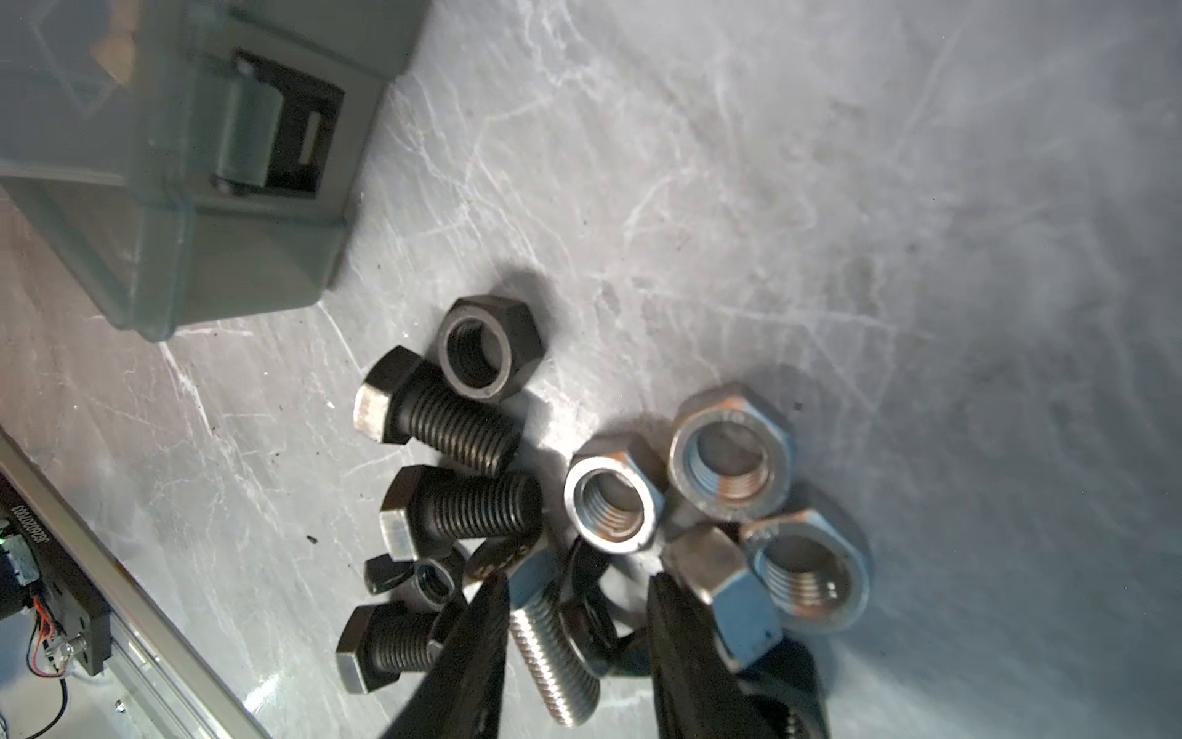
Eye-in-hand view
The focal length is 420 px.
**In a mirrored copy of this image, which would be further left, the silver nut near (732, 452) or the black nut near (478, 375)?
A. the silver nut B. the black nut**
A

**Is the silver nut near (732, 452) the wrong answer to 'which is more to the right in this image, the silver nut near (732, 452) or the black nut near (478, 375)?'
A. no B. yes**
A

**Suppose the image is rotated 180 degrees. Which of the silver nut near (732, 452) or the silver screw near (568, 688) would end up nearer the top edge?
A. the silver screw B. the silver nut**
A

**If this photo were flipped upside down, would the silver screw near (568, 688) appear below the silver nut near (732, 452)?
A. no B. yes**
A

